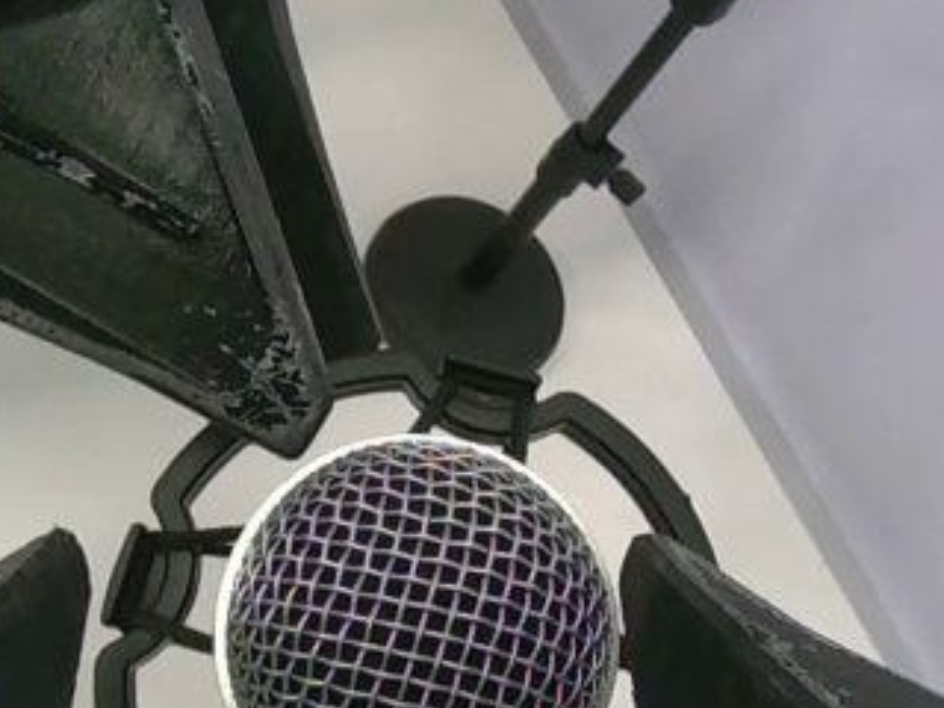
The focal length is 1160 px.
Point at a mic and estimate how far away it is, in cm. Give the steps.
Location: (420, 603)
Endpoints: (216, 641), (618, 641)
Size in pixels = 618 − 216 = 402 px
Actual size ≈ 4.8 cm
Distance = focal length × actual size ÷ size in pixels = 1160 × 4.8 ÷ 402 = 13.9 cm
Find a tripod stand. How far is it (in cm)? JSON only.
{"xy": [464, 278], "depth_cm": 61.4}
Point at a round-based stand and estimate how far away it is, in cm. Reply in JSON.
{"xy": [505, 323], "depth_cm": 61.5}
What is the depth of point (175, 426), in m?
0.545
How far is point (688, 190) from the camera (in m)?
0.702
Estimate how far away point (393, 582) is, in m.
0.133
